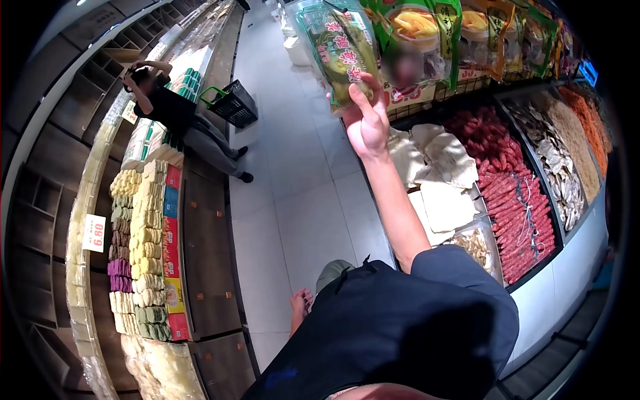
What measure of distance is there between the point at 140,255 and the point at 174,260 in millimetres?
293

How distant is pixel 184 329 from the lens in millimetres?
1121

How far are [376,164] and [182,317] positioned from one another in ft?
5.521

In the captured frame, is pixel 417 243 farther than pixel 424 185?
No

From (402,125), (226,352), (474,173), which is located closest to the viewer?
(474,173)

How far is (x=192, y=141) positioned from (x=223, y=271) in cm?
128.4

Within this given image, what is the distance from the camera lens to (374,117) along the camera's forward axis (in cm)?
28.8

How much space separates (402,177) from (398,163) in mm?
51

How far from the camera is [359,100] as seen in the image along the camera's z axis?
0.918ft

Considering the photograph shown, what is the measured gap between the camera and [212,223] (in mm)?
1778

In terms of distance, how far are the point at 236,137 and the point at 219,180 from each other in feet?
2.685

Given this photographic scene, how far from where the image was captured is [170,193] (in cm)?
146.6

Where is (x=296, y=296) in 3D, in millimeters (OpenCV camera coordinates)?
(-47, 375, 742)

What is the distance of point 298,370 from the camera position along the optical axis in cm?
22.5

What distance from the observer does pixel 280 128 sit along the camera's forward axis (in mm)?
2251

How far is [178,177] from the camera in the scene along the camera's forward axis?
1638 mm

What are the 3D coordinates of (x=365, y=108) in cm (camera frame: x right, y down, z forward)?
(9.0, -14.4, 28.6)

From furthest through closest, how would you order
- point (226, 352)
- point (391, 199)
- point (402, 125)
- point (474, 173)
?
point (226, 352) > point (402, 125) > point (474, 173) > point (391, 199)

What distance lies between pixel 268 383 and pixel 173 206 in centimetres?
168.6

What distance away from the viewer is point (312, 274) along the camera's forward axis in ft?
5.355

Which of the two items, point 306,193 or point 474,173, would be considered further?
point 306,193

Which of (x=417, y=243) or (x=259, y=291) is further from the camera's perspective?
(x=259, y=291)

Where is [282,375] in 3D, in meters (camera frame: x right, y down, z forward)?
(-0.038, 0.264, 0.226)
